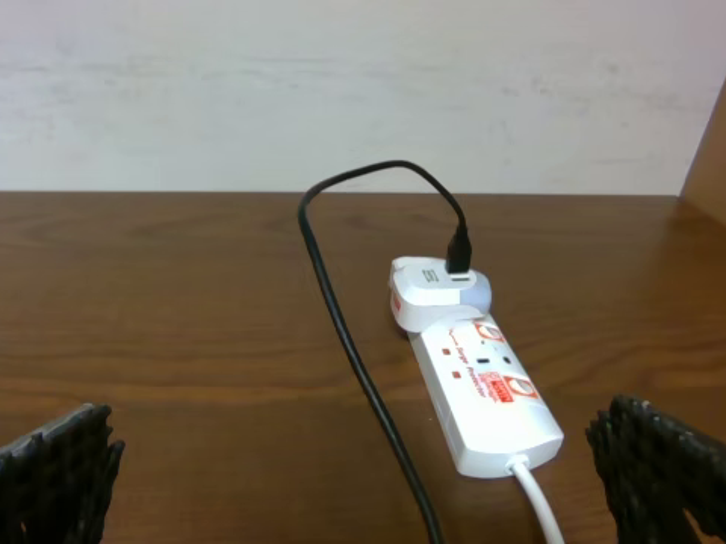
**Give me the range from the camera to the spot at (79,138). Use a full sentence.**
From the viewpoint of this photo, the spot at (79,138) is 0.541 metres away.

**Could you estimate how far the spot at (97,219) is from the camera? Use a full sentence.**
The estimated depth of the spot at (97,219) from the camera is 0.525 metres.

**camera distance: the spot at (262,380) less than the spot at (499,437)?**
no

**distance camera the spot at (626,157)
Use a full sentence.**
From the look of it, the spot at (626,157) is 0.655 metres from the camera.

